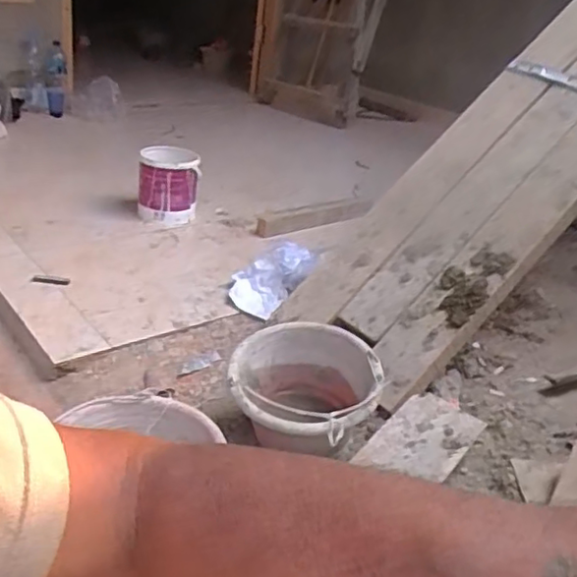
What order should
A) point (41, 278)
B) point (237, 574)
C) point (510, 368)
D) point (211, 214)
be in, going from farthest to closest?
point (211, 214)
point (41, 278)
point (510, 368)
point (237, 574)

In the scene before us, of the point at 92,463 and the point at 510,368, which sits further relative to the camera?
the point at 510,368

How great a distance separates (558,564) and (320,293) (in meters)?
1.041

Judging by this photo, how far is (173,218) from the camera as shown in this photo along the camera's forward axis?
6.123 ft

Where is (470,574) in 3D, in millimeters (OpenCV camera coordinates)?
(77, 122, 270)

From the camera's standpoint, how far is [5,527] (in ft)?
0.877

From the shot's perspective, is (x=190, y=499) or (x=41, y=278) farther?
(x=41, y=278)

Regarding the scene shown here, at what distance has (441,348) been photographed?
1153 mm

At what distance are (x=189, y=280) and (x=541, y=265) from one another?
1.078 meters

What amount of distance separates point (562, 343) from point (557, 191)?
430mm

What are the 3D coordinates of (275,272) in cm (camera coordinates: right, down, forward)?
(-3.2, -3.9, 153.3)

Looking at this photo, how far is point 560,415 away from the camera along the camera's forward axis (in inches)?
47.86

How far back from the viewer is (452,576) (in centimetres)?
27.3

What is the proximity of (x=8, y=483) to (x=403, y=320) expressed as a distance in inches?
39.05

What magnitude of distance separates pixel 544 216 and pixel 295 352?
53.9 cm

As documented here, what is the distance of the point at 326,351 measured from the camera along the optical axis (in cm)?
111.7

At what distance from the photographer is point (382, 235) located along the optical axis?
1315mm

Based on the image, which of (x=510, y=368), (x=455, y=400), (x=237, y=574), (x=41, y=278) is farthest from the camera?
(x=41, y=278)

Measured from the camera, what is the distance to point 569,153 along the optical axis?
4.114 ft

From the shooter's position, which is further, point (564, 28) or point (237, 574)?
point (564, 28)

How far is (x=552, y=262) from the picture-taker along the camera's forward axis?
6.437 feet

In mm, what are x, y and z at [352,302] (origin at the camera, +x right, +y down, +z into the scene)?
(128, 28, 1270)

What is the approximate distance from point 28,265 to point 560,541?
152.2 centimetres
